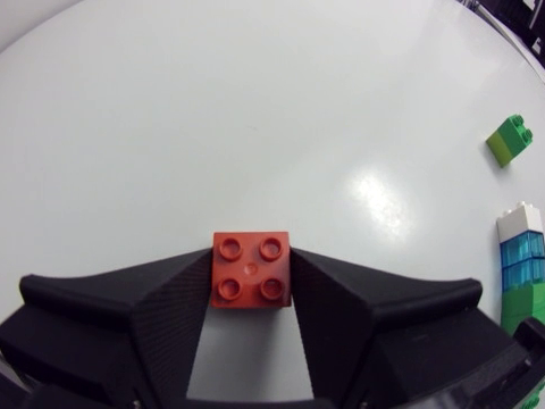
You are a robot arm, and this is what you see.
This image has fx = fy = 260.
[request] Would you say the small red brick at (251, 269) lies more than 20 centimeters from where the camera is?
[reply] no
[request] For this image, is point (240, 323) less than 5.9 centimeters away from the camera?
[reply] no
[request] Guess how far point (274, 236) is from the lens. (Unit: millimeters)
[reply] That's 105 millimeters.
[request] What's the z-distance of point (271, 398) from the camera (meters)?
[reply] Looks like 0.096 meters.
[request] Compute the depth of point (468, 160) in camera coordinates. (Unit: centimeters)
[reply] 16.4 centimeters.
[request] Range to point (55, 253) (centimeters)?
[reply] Depth: 10.6 centimeters.
